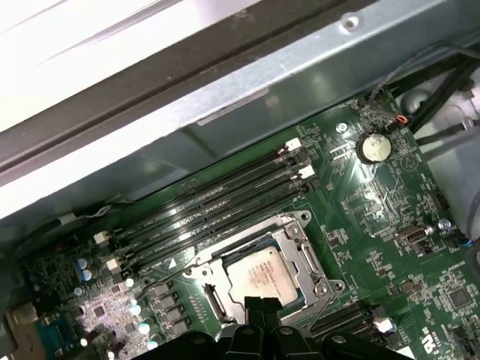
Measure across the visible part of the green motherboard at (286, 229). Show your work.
Actual size ≈ 27.5 cm
Edges: (82, 229), (457, 229)
Size in pixels = 457 − 82 = 375 px
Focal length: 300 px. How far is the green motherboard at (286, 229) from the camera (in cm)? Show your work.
Distance from the camera = focal length × actual size / size in pixels = 300 × 27.5 / 375 = 22.0 cm
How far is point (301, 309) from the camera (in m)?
0.210
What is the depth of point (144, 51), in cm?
24.8
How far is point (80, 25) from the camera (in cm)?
25.1
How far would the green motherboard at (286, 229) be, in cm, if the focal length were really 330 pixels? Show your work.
Distance from the camera = focal length × actual size / size in pixels = 330 × 27.5 / 375 = 24.2 cm
